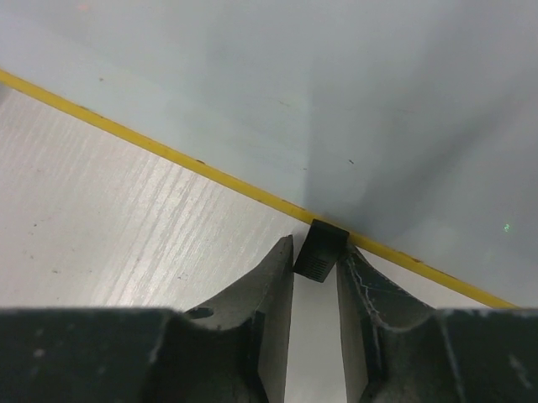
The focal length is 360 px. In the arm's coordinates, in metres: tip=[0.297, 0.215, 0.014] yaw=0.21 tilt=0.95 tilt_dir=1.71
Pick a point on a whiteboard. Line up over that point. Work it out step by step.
Whiteboard: at (457, 123)
Where the gripper would land: (314, 243)
Gap right in the picture: about 0.050 m
Gap up in the picture: about 0.044 m
Picture right, in the arm's axes = (cos(yaw), sin(yaw)) = (cos(0.21), sin(0.21)) = (0.978, 0.208)
Picture up, in the arm's axes = (-sin(yaw), cos(yaw)) = (-0.208, 0.978)
Move = gap right * picture right + gap up * picture up = 0.050 * (0.978, 0.208) + 0.044 * (-0.208, 0.978) = (0.040, 0.053) m
Goal = tip + move = (0.297, 0.215) + (0.040, 0.053) = (0.337, 0.268) m
Distance to move = sqrt(0.040^2 + 0.053^2) = 0.066 m
Lined up to begin with (within 0.02 m)? 0.066 >= 0.02, so no
